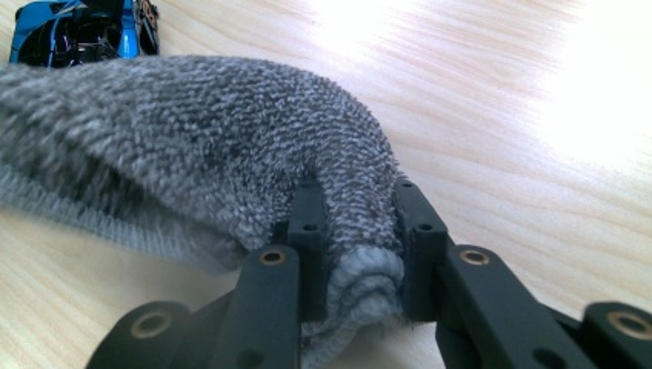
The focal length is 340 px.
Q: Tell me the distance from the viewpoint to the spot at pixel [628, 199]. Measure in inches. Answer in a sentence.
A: From the lens, the spot at pixel [628, 199] is about 5.3in away.
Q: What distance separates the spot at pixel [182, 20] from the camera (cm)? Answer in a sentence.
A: Measured from the camera, the spot at pixel [182, 20] is 21.2cm away.
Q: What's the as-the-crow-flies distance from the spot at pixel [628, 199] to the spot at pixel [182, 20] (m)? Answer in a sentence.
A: Going straight from the spot at pixel [628, 199] to the spot at pixel [182, 20] covers 0.254m.
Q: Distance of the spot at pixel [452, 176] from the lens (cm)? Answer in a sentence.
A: Along the camera's viewing axis, the spot at pixel [452, 176] is 14.5cm out.
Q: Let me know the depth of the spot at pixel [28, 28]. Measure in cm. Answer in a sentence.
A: Looking through the camera, the spot at pixel [28, 28] is about 17.3cm away.
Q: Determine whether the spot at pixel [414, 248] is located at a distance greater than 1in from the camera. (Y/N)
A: Y.
